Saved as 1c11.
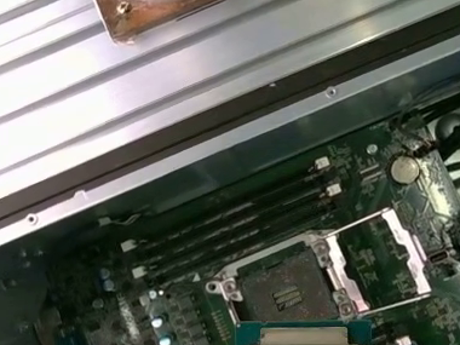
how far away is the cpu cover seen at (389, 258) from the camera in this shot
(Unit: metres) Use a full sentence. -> The cpu cover seen at (389, 258) lies at roughly 0.33 meters from the camera.
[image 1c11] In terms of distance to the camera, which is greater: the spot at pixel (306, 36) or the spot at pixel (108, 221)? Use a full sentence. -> Of the spot at pixel (306, 36) and the spot at pixel (108, 221), the one with the larger depth is the spot at pixel (306, 36).
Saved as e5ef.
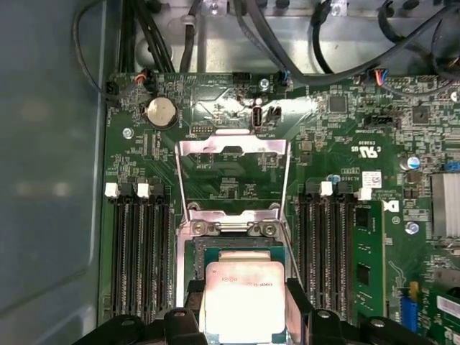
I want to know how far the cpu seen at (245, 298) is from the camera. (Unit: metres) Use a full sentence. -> The z-distance from the camera to the cpu seen at (245, 298) is 0.15 meters.
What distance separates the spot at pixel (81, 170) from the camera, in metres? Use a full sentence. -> The estimated depth of the spot at pixel (81, 170) from the camera is 0.17 meters.
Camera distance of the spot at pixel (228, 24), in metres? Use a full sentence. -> The spot at pixel (228, 24) is at a depth of 0.22 meters.
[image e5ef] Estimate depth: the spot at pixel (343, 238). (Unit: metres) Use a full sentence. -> Along the camera's viewing axis, the spot at pixel (343, 238) is 0.19 meters out.
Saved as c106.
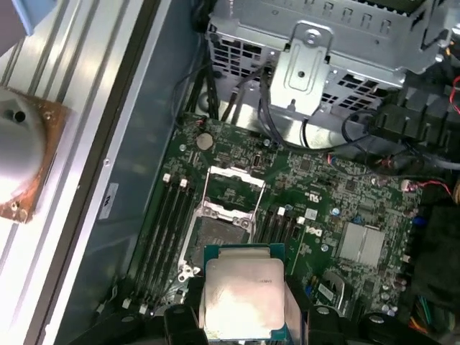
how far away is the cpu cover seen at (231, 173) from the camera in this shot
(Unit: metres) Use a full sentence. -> Relative to the camera, the cpu cover seen at (231, 173) sits at a depth of 0.29 meters.
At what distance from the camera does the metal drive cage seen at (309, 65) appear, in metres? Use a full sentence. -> The distance between the lens and the metal drive cage seen at (309, 65) is 0.26 meters.
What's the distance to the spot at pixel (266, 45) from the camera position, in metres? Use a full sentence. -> The depth of the spot at pixel (266, 45) is 0.27 meters.
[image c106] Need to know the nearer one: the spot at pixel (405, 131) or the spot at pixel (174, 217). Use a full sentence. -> Between the spot at pixel (405, 131) and the spot at pixel (174, 217), the one that comes first in depth is the spot at pixel (405, 131).
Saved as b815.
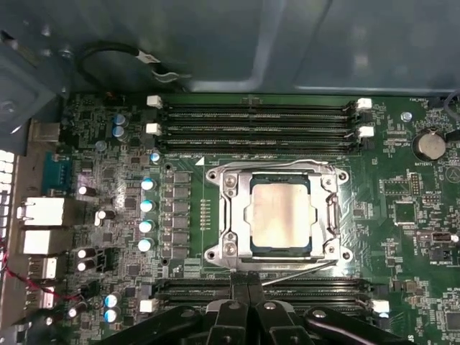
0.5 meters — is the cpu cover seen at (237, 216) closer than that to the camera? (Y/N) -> Y
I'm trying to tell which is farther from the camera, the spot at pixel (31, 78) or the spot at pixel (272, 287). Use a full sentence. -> Between the spot at pixel (31, 78) and the spot at pixel (272, 287), the one lying at greater depth is the spot at pixel (272, 287).
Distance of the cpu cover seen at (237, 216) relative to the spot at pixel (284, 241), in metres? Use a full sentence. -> The cpu cover seen at (237, 216) lies at a distance from the spot at pixel (284, 241) of about 0.04 meters.
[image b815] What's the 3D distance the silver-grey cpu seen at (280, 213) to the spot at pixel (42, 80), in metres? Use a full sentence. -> Taking depth into account, the silver-grey cpu seen at (280, 213) and the spot at pixel (42, 80) are 0.16 meters apart.
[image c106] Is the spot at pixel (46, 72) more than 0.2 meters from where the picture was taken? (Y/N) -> Y
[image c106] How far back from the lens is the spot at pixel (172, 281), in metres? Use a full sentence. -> The camera is separated from the spot at pixel (172, 281) by 0.33 meters.
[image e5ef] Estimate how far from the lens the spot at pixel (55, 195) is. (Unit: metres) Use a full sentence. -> The camera's distance to the spot at pixel (55, 195) comes out to 0.15 meters.
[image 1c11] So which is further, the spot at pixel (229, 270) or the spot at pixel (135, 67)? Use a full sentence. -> Between the spot at pixel (229, 270) and the spot at pixel (135, 67), the object deeper in the scene is the spot at pixel (135, 67).
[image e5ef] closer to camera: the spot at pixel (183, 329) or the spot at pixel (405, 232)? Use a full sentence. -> When the spot at pixel (183, 329) and the spot at pixel (405, 232) are compared by distance to the camera, the closer is the spot at pixel (183, 329).
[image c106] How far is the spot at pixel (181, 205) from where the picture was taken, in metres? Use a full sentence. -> The spot at pixel (181, 205) lies at roughly 0.34 meters from the camera.
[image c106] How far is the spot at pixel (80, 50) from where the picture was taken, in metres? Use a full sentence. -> Seen from the camera, the spot at pixel (80, 50) lies at a depth of 0.37 meters.
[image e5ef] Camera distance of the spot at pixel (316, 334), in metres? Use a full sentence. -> The spot at pixel (316, 334) has a depth from the camera of 0.09 meters.
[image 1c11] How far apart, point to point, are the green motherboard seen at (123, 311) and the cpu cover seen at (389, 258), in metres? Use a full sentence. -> The 3D distance between the green motherboard seen at (123, 311) and the cpu cover seen at (389, 258) comes to 0.20 meters.
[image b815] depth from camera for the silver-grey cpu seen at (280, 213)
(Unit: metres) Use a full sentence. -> The silver-grey cpu seen at (280, 213) has a depth from the camera of 0.19 meters.
